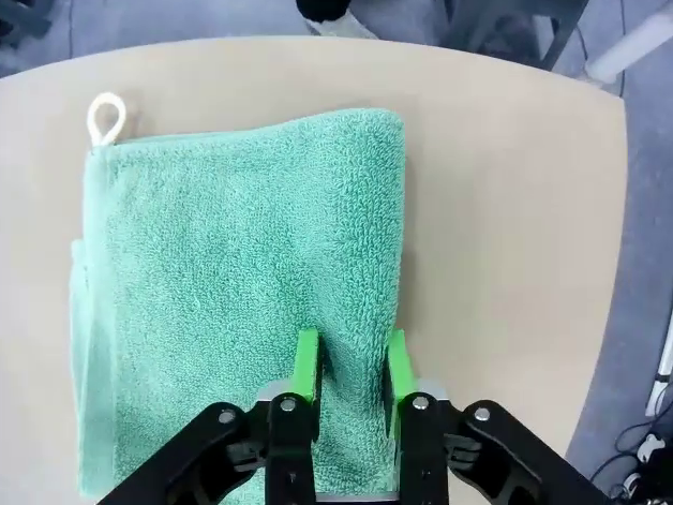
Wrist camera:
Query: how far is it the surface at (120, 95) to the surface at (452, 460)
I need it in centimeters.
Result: 23.3 cm
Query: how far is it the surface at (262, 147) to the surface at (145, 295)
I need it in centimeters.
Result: 8.5 cm
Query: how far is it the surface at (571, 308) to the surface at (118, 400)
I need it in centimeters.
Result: 22.6 cm
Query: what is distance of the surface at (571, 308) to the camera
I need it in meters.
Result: 0.158 m
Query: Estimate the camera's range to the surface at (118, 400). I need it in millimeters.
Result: 163 mm
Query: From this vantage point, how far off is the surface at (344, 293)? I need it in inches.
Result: 5.3 in
